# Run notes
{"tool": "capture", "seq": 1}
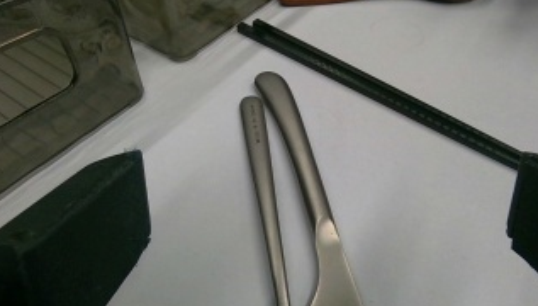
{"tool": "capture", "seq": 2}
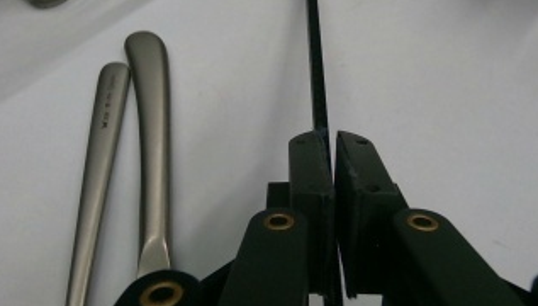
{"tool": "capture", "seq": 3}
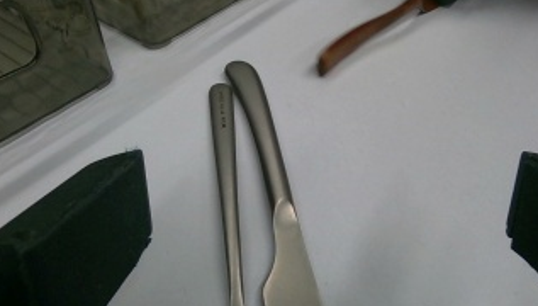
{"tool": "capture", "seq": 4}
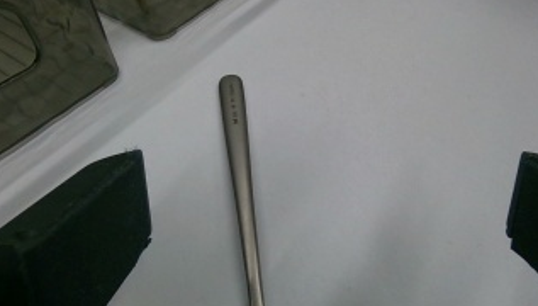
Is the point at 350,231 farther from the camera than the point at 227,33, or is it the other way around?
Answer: The point at 227,33.
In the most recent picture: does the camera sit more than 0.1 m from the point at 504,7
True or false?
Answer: True.
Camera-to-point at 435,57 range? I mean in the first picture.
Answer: ~0.249 m.
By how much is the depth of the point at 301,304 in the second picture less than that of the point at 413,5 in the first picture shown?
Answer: 0.240 m.
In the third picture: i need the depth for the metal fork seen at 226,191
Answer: ~0.166 m.
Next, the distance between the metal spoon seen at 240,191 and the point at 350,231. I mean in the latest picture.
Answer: ~0.049 m.
